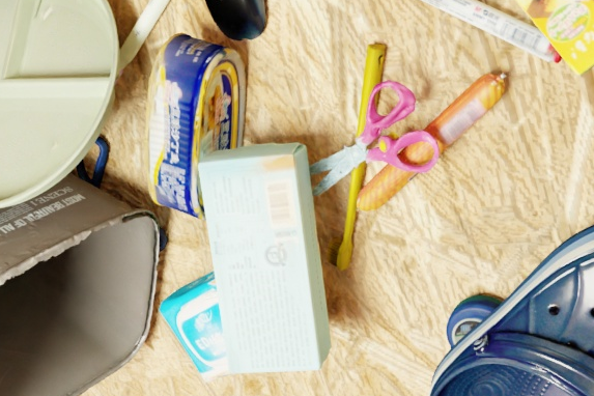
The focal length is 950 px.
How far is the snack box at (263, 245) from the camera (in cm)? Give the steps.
Edge pixels: (251, 144), (280, 371)
True span parallel to the image plane ≈ 17.7 cm
Span in pixels = √((280 - 251)² + (371 - 144)²) = 229 px
Depth = focal length · true span / span in pixels = 950 · 17.7 / 229 = 73.4 cm
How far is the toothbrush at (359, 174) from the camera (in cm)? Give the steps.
Edge pixels: (378, 43), (339, 270)
True span parallel to the image plane ≈ 17.5 cm
Span in pixels = √((378 - 339)² + (270 - 43)²) = 230 px
Depth = focal length · true span / span in pixels = 950 · 17.5 / 230 = 72.3 cm
